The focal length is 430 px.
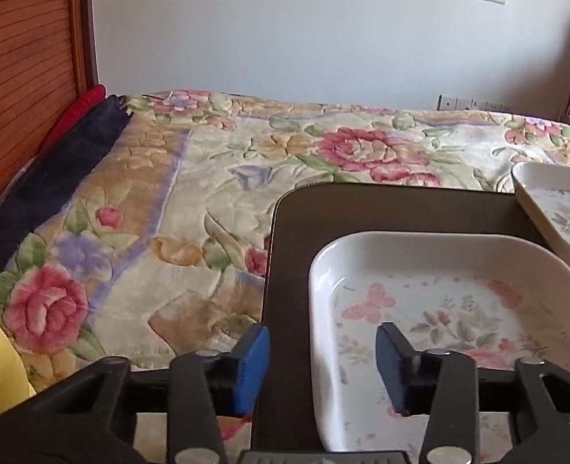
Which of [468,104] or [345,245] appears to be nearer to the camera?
[345,245]

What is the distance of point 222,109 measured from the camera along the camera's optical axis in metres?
1.145

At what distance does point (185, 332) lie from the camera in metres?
0.525

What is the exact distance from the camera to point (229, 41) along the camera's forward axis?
1.808m

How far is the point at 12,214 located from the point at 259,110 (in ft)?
2.511

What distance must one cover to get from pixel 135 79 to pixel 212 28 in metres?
0.455

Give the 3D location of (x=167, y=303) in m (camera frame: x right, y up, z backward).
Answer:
(-0.158, -0.095, -0.556)

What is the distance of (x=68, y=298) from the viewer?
1.650ft

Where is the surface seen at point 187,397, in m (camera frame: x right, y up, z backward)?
(-0.020, -0.033, -0.080)

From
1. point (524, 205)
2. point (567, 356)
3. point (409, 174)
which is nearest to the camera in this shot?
point (567, 356)

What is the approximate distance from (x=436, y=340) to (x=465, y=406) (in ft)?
0.402

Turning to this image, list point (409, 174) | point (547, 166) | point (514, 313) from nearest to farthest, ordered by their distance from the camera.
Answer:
point (514, 313)
point (547, 166)
point (409, 174)

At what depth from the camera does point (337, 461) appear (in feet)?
0.195

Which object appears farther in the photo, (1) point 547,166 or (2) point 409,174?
(2) point 409,174

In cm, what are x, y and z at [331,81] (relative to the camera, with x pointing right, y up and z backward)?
(21.0, 70.7, -191.6)

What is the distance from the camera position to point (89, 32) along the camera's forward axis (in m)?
0.890

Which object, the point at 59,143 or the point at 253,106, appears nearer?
the point at 59,143

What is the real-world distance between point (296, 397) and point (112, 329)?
40.2cm

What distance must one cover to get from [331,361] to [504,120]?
128.7 cm

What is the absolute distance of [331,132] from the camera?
1.077 meters

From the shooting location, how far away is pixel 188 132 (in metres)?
0.980

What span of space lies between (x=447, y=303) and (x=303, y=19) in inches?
72.19

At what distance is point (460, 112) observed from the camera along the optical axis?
47.88 inches
